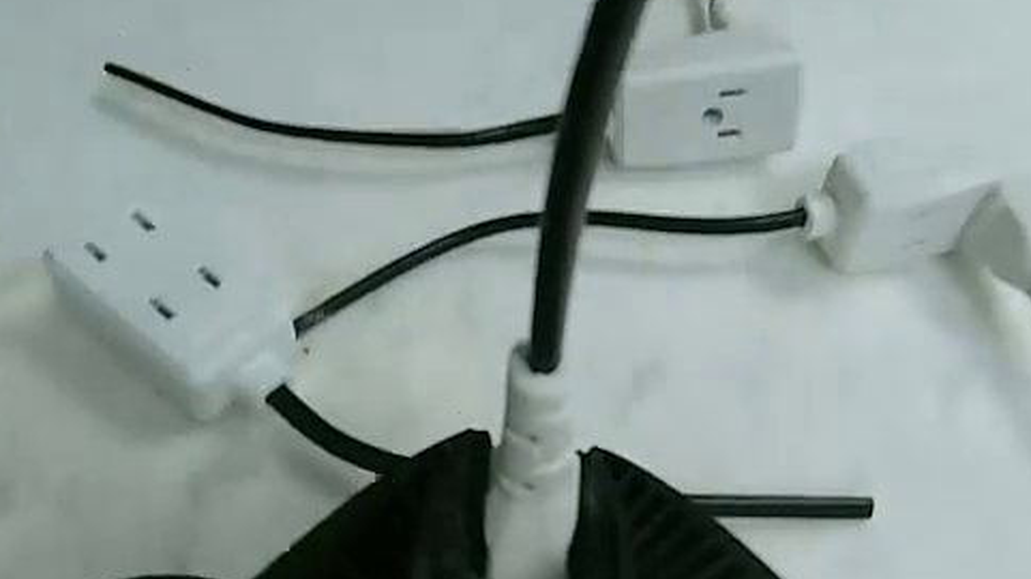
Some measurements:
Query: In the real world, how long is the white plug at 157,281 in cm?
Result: 5.0
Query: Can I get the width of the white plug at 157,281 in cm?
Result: 3.1
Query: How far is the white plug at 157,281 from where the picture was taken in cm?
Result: 20.1
